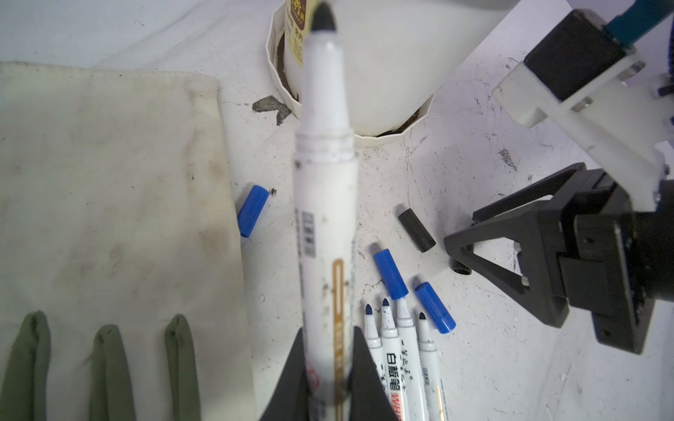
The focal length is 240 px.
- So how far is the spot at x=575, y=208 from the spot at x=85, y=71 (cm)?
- approximately 31.9 centimeters
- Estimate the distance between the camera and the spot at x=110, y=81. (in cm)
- approximately 17.0 centimeters
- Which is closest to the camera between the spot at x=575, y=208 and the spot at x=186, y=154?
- the spot at x=575, y=208
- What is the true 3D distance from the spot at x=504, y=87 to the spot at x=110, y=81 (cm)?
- approximately 26.3 centimeters
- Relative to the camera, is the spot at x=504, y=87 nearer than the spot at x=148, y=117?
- yep
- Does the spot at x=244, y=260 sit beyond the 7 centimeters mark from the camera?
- yep
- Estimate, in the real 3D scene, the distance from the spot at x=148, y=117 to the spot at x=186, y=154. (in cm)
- approximately 4.1 centimeters
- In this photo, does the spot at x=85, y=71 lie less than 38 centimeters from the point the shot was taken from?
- yep
